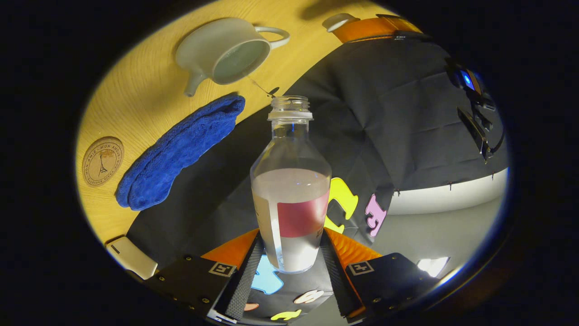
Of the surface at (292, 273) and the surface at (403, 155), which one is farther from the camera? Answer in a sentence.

Between the surface at (403, 155) and the surface at (292, 273), the one lying at greater depth is the surface at (403, 155).

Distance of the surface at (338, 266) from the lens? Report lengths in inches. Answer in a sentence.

The distance from the camera to the surface at (338, 266) is 2.6 inches.

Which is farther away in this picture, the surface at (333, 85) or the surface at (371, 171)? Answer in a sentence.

Checking the surface at (333, 85) against the surface at (371, 171), the farther from the camera turns out to be the surface at (371, 171).

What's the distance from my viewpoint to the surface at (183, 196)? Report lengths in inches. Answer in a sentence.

The camera sees the surface at (183, 196) at a depth of 13.8 inches.

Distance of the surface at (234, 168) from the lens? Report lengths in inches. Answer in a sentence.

The z-distance from the camera to the surface at (234, 168) is 18.4 inches.

